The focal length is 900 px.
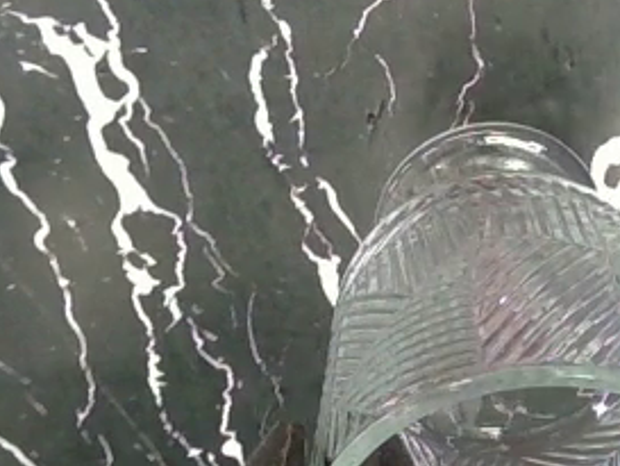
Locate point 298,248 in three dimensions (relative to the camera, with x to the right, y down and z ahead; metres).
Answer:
(-0.003, 0.005, 0.284)

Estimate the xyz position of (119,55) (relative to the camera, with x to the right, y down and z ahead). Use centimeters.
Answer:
(-5.6, -5.1, 27.6)

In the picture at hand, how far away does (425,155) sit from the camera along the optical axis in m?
0.251

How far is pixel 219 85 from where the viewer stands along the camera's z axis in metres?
0.271

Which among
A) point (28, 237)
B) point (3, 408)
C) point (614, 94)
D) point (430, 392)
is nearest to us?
point (430, 392)

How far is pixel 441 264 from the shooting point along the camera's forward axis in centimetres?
14.8

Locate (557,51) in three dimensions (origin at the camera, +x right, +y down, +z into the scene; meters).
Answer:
(0.067, -0.049, 0.242)

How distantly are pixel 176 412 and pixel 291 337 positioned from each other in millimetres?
57

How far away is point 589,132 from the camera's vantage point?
0.247 m

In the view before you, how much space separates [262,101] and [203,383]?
102 millimetres

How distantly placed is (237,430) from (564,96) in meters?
0.159

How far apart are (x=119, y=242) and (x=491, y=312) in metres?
0.193

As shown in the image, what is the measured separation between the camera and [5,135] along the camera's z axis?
0.295 meters

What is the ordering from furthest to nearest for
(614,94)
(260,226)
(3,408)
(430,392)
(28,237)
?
(3,408)
(28,237)
(260,226)
(614,94)
(430,392)

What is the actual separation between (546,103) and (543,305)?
0.436ft

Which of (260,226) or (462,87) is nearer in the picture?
(462,87)

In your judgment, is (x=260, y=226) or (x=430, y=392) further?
(x=260, y=226)

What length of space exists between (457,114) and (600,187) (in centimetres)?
4.6

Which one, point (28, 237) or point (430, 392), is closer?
point (430, 392)

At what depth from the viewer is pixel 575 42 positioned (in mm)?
241

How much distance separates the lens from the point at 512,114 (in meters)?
0.252

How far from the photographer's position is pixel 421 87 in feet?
0.838

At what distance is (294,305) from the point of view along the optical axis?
0.954 ft
